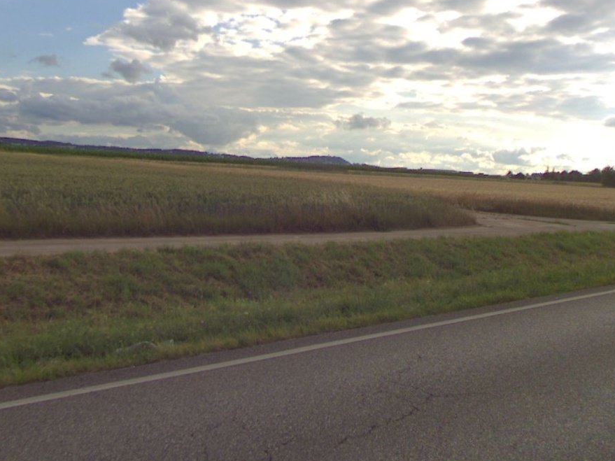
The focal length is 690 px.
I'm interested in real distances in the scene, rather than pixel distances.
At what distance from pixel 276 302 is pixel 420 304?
2094 millimetres

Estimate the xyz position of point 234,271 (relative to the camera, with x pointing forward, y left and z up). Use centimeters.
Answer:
(1162, 124, -64)

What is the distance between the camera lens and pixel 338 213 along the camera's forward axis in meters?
19.7

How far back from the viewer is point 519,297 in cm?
1036

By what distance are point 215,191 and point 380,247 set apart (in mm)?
7261

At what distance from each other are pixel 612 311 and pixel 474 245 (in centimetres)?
767

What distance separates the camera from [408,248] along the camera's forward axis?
50.1 ft

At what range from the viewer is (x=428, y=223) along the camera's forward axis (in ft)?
72.0

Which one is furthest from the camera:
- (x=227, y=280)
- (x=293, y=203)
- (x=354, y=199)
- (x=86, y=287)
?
(x=354, y=199)

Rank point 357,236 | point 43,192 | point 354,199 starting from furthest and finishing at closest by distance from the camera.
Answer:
point 354,199 → point 357,236 → point 43,192

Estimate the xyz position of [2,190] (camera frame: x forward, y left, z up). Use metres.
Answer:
(15.13, 6.82, 0.85)

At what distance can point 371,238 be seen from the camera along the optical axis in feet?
56.7

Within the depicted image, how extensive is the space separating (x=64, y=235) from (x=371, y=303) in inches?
286

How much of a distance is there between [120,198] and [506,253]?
9.28 m

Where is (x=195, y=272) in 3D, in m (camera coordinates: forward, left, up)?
(11.07, 1.81, -0.64)

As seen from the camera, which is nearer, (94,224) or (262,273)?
(262,273)

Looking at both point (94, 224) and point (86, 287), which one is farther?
point (94, 224)

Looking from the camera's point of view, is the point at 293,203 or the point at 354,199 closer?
the point at 293,203

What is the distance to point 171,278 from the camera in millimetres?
10628

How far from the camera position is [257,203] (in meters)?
18.6

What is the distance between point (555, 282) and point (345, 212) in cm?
914

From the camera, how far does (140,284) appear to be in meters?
10.1

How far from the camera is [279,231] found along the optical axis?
58.0 feet
